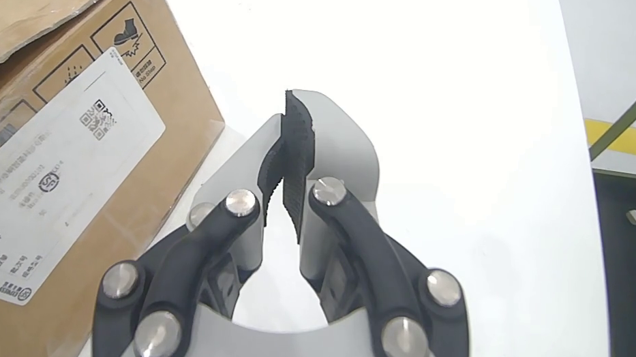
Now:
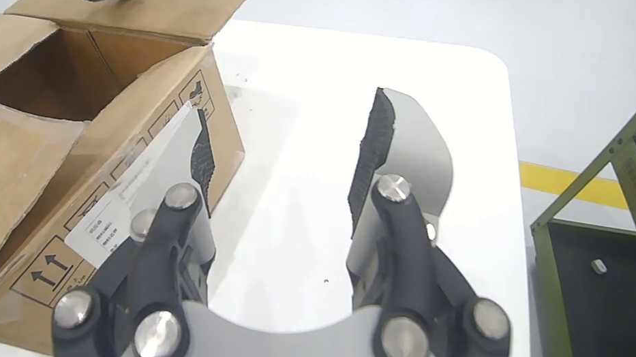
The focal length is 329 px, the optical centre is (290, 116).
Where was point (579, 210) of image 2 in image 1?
[612, 161]
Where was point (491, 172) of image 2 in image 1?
[543, 92]
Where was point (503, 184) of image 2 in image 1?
[559, 105]
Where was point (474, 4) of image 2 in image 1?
out of view
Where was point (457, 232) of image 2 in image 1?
[508, 158]
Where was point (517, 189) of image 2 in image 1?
[577, 109]
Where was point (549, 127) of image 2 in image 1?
[578, 76]
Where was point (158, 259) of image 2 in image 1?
on the gripper
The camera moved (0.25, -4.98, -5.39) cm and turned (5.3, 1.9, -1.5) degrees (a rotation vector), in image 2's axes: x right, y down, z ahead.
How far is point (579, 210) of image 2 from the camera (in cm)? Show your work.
Match in image 1: (612, 161)
Lens distortion: too large to triangulate
Depth by eye ≈ 89.4 cm
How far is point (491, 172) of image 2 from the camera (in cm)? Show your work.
Match in image 1: (543, 92)
Lens distortion: too large to triangulate
Depth by eye ≈ 34.5 cm
